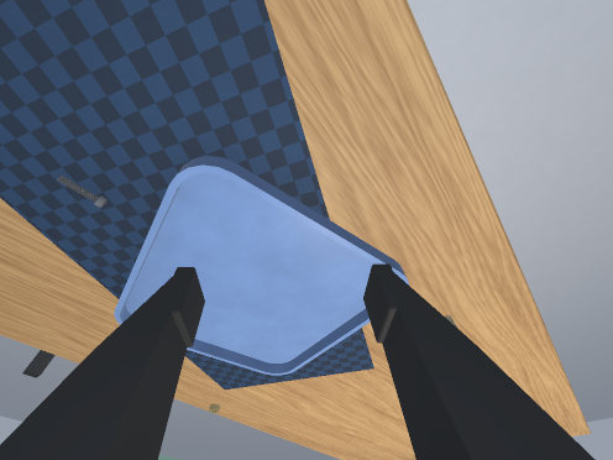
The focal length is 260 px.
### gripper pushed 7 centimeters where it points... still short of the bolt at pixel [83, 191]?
yes

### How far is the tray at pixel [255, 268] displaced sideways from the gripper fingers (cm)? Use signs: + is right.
-3.0

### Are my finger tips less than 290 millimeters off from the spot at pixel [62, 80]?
yes

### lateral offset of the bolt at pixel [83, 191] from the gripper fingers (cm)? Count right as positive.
-16.8

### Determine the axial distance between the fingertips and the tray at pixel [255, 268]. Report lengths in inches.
5.3

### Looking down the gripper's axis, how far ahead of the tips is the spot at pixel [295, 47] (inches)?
5.3

